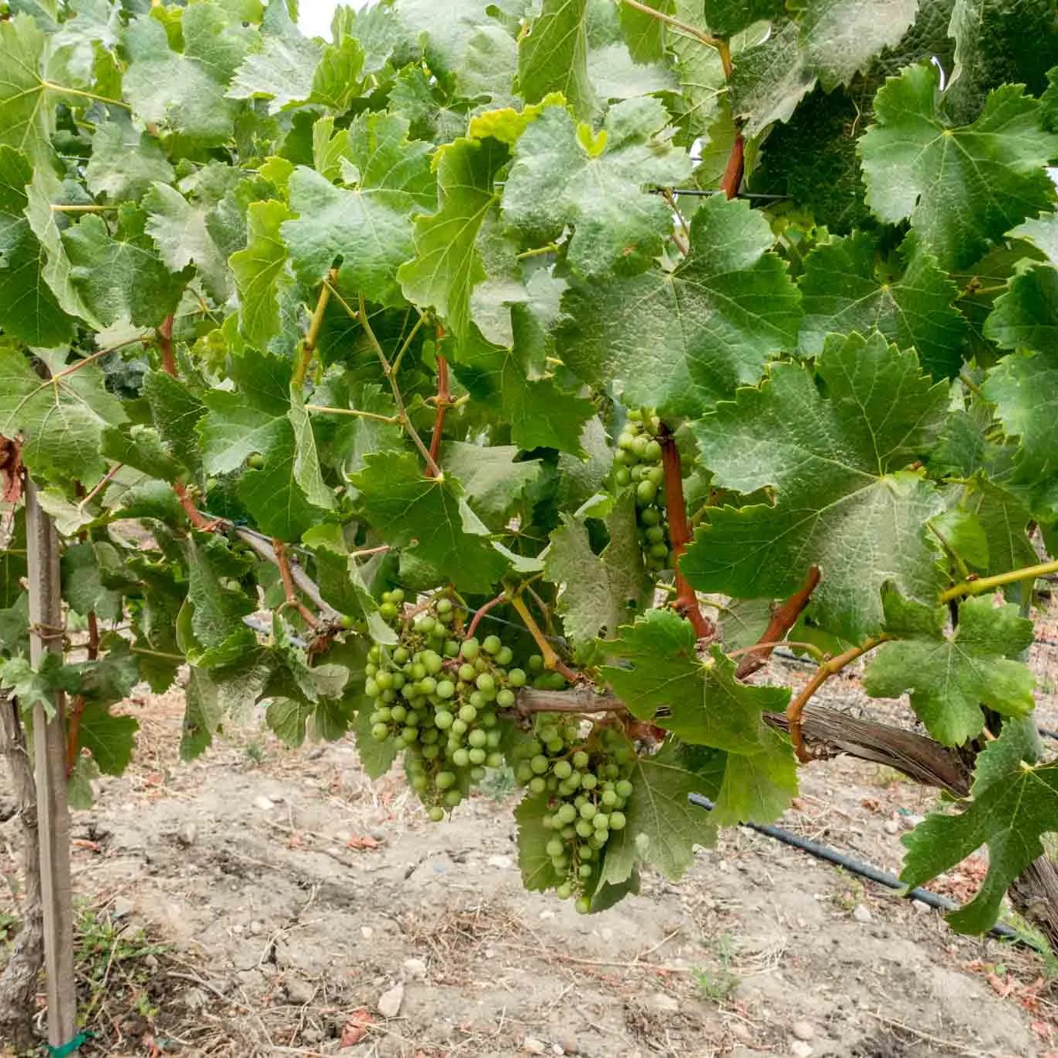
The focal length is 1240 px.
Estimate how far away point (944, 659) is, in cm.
48.9
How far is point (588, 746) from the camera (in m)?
0.74
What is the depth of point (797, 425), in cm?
49.1
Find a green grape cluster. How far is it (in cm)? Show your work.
Location: (439, 701)
Endpoints: (403, 592), (459, 803)
Size in pixels = √((459 - 403)² + (803 - 592)²) = 218 px
Actual size ≈ 12.4 cm
Distance from the camera = focal length × actual size / size in pixels = 1240 × 12.4 / 218 = 70.5 cm
